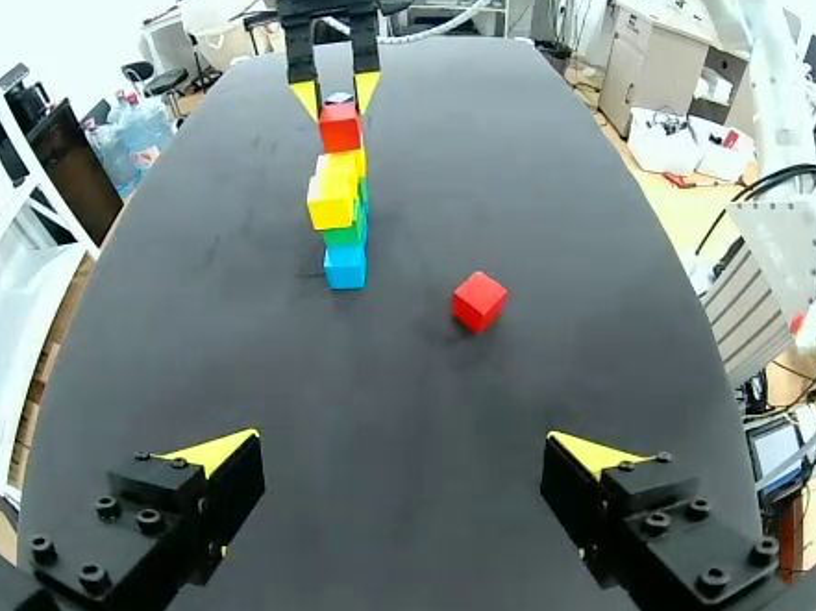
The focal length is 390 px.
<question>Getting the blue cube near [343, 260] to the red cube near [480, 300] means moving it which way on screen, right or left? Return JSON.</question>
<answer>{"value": "right"}</answer>
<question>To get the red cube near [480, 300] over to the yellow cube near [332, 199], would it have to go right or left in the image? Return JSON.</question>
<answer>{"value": "left"}</answer>
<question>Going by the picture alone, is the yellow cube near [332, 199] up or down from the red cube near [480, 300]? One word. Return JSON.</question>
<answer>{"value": "up"}</answer>
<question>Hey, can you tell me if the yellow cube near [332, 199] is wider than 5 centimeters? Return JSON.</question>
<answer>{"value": false}</answer>
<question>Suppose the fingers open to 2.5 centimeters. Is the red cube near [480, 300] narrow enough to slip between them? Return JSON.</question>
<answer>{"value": false}</answer>
